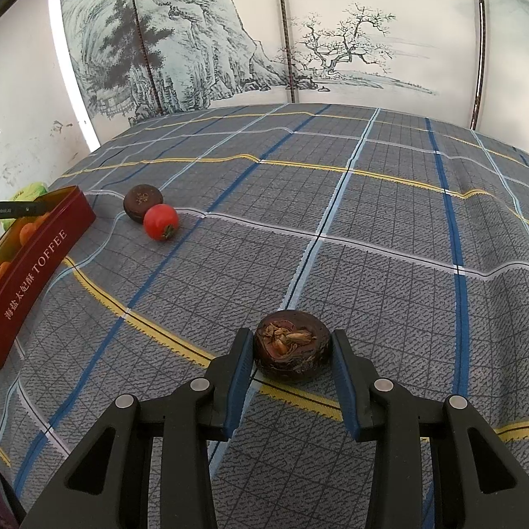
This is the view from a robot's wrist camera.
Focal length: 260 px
With an aperture of 7cm, is the gripper too narrow for the dark brown fruit located at (293, 350)? Write 1 for yes and 0 for no. 0
If the dark brown fruit located at (293, 350) were picked up and set down at the red fruit located at (160, 222), which way would it have moved across the image: left or right? Left.
If someone dragged the red fruit located at (160, 222) to the dark brown fruit located at (293, 350), would that drag bring the object closer to the camera or farther from it? Closer.
Considering only the vertical axis of the image, is the dark brown fruit located at (293, 350) down or up from the red fruit located at (160, 222)? Down.
